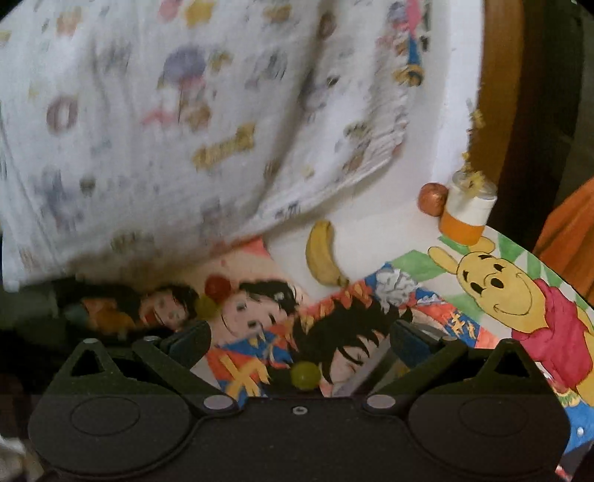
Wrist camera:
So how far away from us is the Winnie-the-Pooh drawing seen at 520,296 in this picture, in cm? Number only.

30.9

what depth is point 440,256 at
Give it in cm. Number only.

38.6

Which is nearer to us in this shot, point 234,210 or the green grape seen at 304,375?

green grape seen at 304,375

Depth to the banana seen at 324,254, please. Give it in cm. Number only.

33.7

